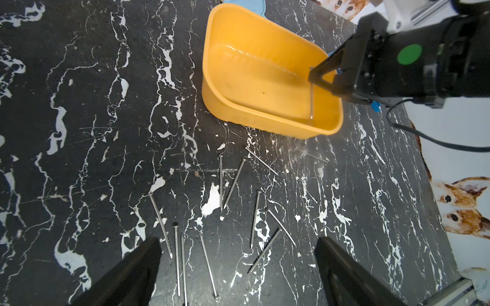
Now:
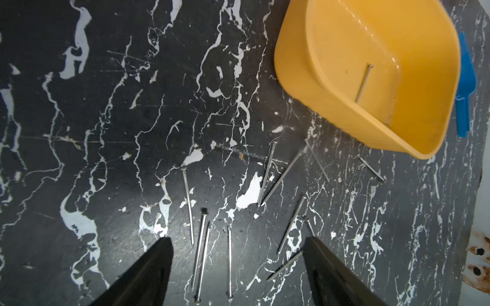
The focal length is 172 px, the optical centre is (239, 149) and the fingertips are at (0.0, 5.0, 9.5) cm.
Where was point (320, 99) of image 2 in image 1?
[239, 118]
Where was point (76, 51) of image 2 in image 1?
[57, 134]
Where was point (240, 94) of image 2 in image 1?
[184, 130]
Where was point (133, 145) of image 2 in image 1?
[107, 188]
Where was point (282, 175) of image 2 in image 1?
[235, 179]
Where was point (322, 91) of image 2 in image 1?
[234, 110]
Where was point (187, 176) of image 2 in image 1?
[155, 200]
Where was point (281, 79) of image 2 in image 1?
[211, 111]
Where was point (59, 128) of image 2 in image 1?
[49, 189]
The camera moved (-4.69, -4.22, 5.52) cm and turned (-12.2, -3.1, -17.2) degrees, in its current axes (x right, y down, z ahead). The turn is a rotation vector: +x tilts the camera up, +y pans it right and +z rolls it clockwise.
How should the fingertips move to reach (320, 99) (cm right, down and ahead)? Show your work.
In image 1: (239, 118)
Lens distortion: small
With the camera's turn undone = (239, 118) rotated by (12.2, 3.1, 17.2) degrees = (264, 81)
Shift in x = 264 - 320 = -56 px
Pixels from centre = 264 - 239 = 25 px
Depth = (focal length × move right - pixels from centre × move ahead) / shift = (172 × (-4.69) - 25 × 5.52) / (-56) = (-806.68 - 138) / (-56) = -944.68 / (-56) = 16.9 cm
Right of the camera ≈ 8.0 cm
Down from the camera ≈ -4.6 cm
Offset = (right, down, depth) - fingertips = (8.0, -4.6, 16.9) - (0.0, 5.0, 9.5) = (8.0, -9.6, 7.4) cm
If I closed now, would that point be between the fingertips? no
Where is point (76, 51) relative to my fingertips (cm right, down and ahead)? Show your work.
In image 1: (57, 134)
Lens distortion: small
With the camera's turn undone = (57, 134) rotated by (12.2, 3.1, 17.2) degrees = (81, 44)
Shift in y = 44 - 51 = -7 px, too small to triangulate
Estimated depth ≈ 12.8 cm
Right of the camera ≈ -12.2 cm
Down from the camera ≈ -6.9 cm
Offset = (right, down, depth) - fingertips = (-12.2, -6.9, 12.8) - (0.0, 5.0, 9.5) = (-12.2, -11.9, 3.3) cm
If I closed now, would that point be between the fingertips? no
